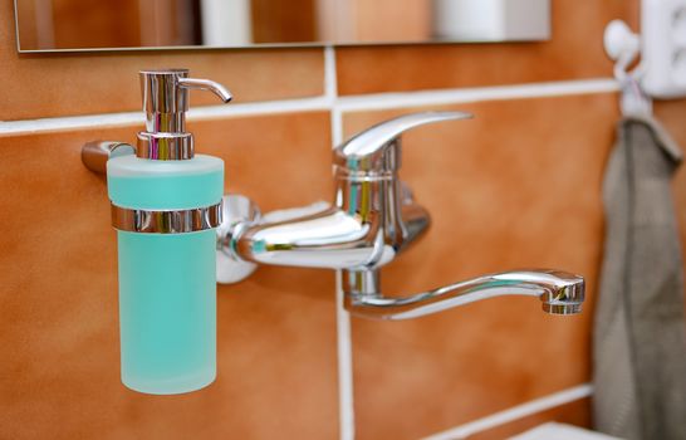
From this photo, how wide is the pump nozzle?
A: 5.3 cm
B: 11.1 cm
A
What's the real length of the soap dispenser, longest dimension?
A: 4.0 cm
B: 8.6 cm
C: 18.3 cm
C
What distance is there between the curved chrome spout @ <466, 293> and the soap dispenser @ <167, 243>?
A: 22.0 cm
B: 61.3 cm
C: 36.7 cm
A
